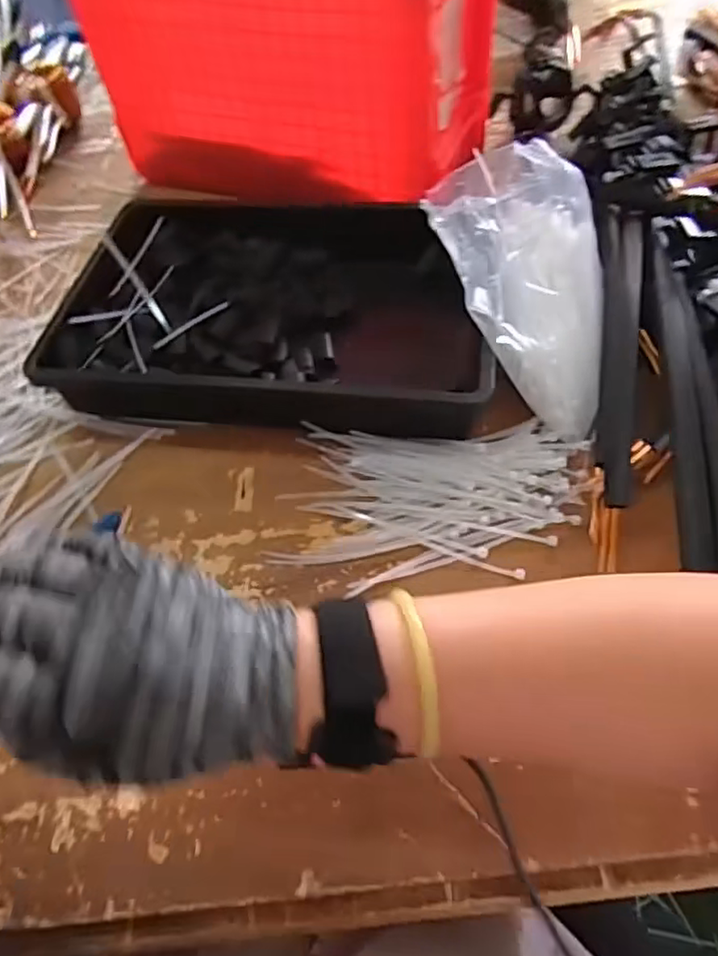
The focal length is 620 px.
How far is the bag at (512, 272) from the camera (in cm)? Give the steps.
Endpoints: (464, 164), (586, 438)
Physical size ≈ 23.5 cm
Size in the image = sqrt((586 - 464)^2 + (438 - 164)^2) = 300 px
Depth = focal length * physical size / size in the image = 620 * 23.5 / 300 = 48.6 cm
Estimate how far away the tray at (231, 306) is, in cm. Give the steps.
Endpoints: (26, 356), (496, 374)
Physical size ≈ 43.0 cm
Size in the image = sqrt((496 - 26)^2 + (374 - 356)^2) = 470 px
Depth = focal length * physical size / size in the image = 620 * 43.0 / 470 = 56.7 cm
